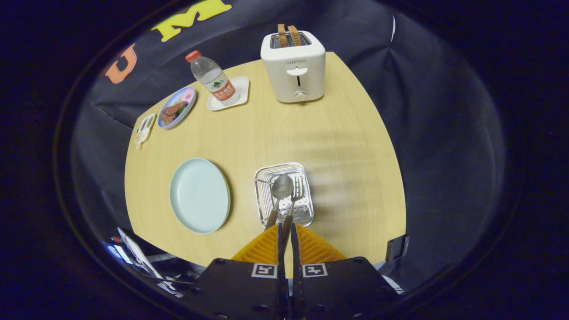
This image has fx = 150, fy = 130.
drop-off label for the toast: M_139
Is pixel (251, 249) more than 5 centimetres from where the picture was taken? yes
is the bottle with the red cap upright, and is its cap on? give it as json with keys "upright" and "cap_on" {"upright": true, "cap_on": true}
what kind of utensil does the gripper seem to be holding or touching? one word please tongs
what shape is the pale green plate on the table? the plate is round.
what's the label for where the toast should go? the toast should go to M_139.
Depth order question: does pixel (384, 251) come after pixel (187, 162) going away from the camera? no
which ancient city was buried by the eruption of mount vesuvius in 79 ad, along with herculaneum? pompeii
